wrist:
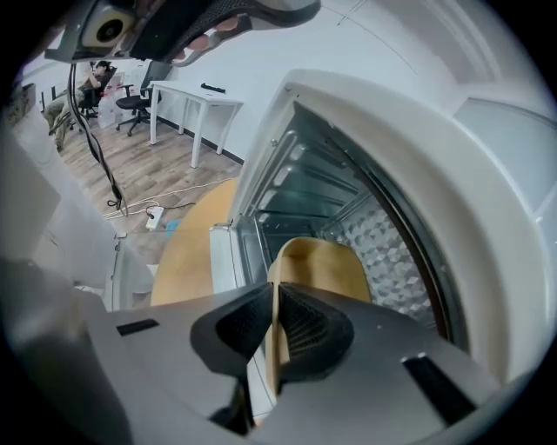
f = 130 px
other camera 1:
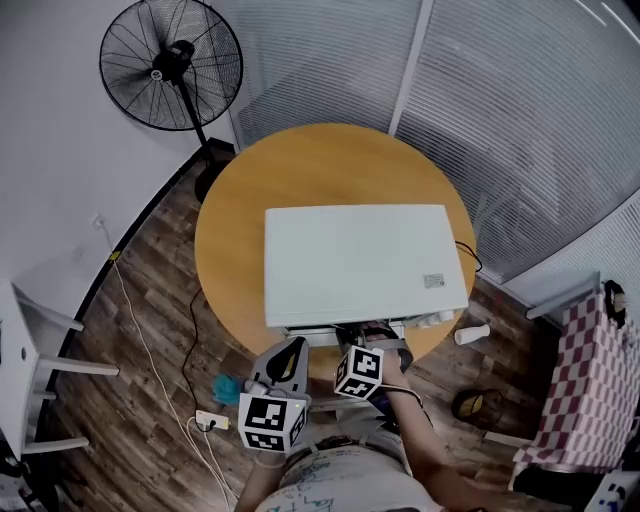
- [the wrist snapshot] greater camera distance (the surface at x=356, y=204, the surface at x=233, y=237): The surface at x=356, y=204.
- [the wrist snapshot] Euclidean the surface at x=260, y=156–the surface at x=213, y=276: 18.4 cm.
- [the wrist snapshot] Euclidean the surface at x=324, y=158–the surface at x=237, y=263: 20.2 cm.
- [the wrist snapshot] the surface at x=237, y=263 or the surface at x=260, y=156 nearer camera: The surface at x=260, y=156.
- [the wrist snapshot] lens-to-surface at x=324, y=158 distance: 14.7 cm.
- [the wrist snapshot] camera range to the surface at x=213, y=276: 18.3 cm.
